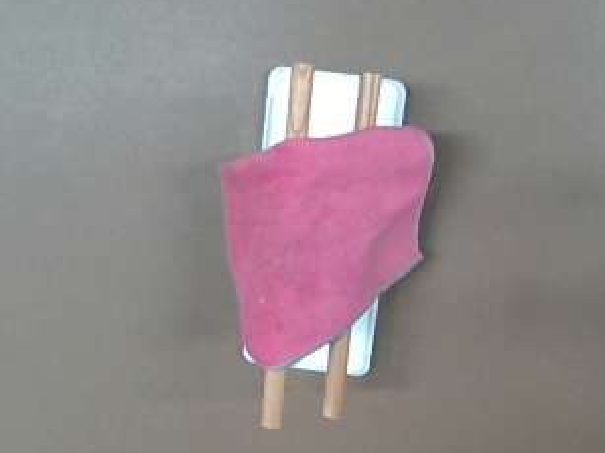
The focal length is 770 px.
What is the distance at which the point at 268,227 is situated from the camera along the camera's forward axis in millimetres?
492

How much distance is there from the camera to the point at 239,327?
64.0 centimetres

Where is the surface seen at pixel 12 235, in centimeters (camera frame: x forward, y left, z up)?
(64.5, 23.8, -0.8)

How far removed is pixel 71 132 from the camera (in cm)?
62.7

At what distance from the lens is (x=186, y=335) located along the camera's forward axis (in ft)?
2.121

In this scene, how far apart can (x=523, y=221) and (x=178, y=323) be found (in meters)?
0.296

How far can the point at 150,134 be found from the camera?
622mm

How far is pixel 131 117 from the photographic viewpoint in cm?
62.1

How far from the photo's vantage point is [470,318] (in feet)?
2.036

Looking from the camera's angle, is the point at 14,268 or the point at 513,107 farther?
the point at 14,268

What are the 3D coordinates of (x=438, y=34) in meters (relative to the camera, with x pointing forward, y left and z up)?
(0.589, -0.105, 0.146)

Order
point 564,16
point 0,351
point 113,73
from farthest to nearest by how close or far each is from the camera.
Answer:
point 0,351 → point 113,73 → point 564,16

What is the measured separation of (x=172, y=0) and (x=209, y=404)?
330mm

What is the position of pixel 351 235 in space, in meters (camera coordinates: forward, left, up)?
(0.504, -0.033, -0.006)

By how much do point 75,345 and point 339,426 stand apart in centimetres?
23.5

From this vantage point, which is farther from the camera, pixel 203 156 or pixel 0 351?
pixel 0 351

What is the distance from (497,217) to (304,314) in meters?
0.200

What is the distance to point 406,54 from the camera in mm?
594

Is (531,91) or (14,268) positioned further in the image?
(14,268)

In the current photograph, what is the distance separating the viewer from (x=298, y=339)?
1.638ft

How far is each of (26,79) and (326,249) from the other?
0.966 ft

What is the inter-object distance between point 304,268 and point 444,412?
0.228 m

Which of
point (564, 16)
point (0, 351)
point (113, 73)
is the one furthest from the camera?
point (0, 351)
